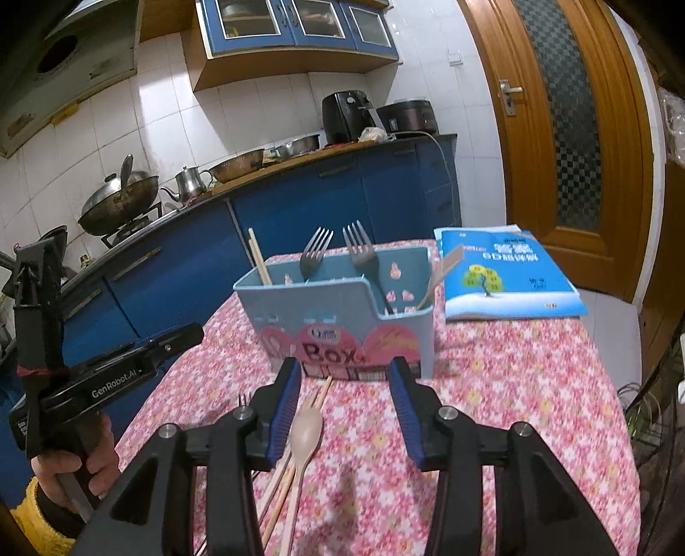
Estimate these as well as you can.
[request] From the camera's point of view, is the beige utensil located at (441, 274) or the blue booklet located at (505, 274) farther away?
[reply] The blue booklet
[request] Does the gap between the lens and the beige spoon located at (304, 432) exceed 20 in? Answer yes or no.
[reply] No
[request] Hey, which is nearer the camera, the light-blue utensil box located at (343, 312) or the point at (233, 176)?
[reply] The light-blue utensil box located at (343, 312)
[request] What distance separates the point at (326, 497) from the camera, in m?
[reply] 0.159 m
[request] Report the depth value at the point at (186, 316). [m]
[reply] 0.606 m
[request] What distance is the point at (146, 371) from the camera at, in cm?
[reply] 11.7 cm
